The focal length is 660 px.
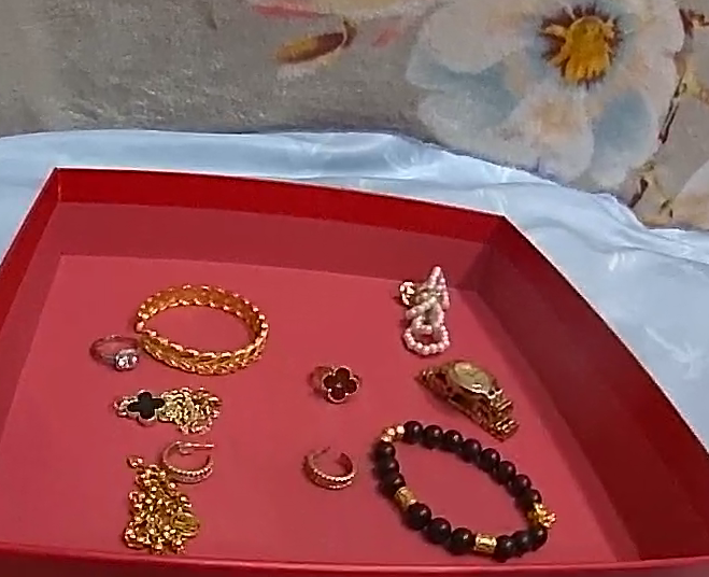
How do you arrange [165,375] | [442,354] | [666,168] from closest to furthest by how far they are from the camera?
[165,375] → [442,354] → [666,168]

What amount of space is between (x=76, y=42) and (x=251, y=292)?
0.230 m

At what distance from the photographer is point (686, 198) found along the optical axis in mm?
550

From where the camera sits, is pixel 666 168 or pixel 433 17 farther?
pixel 666 168

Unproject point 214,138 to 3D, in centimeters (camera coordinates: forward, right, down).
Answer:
(43.1, -8.8, -10.2)

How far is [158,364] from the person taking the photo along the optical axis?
0.821ft

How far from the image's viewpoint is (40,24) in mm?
384

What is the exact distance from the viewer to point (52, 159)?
0.396m

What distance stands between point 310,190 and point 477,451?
0.158m

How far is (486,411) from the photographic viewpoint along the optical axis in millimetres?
263

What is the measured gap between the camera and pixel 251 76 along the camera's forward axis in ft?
1.455

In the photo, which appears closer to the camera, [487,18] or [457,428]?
[457,428]

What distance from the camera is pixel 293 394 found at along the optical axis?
0.255m

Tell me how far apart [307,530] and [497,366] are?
152 mm

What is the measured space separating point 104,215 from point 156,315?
6.9cm

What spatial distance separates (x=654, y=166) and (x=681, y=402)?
0.272m

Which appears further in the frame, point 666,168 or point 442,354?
point 666,168

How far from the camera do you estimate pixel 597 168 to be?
1.733 feet

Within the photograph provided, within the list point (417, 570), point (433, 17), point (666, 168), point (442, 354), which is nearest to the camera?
point (417, 570)

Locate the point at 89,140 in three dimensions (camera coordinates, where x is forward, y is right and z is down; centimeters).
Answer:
(41.0, -16.8, -10.4)

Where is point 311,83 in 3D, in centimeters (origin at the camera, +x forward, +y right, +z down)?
(45.4, -2.3, -14.5)

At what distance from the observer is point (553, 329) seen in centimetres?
30.8

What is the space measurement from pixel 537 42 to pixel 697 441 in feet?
1.097
